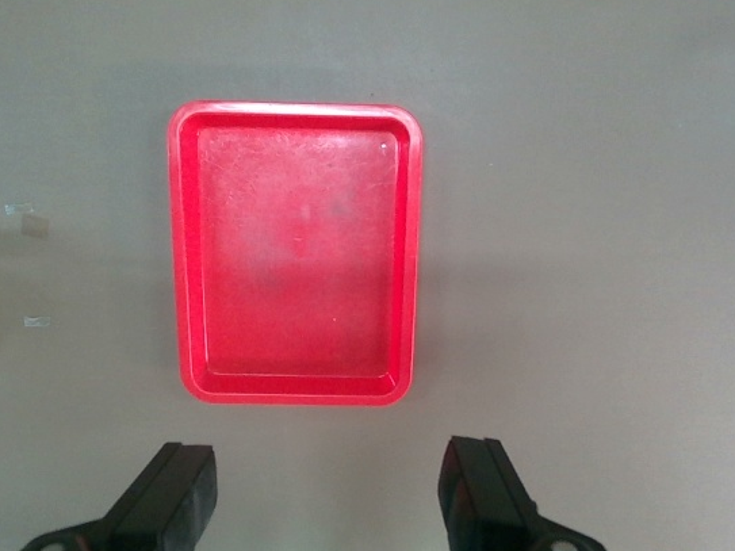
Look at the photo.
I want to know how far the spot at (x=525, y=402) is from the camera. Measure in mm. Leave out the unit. 640
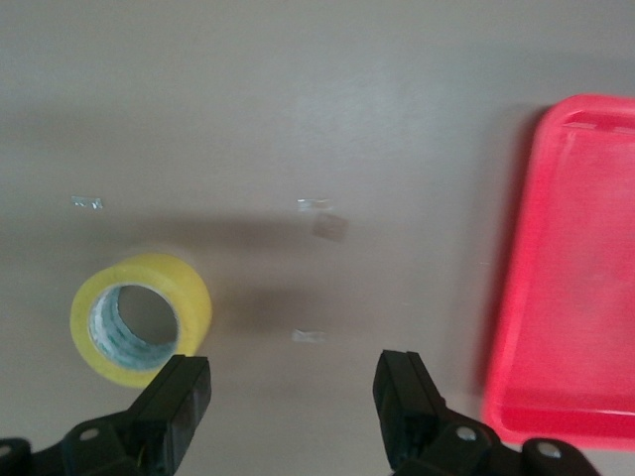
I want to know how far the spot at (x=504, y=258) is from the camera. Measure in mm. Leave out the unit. 369
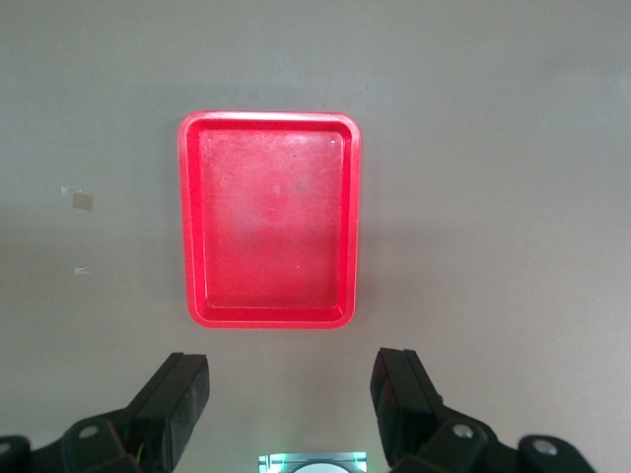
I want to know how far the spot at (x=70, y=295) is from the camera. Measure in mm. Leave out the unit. 625
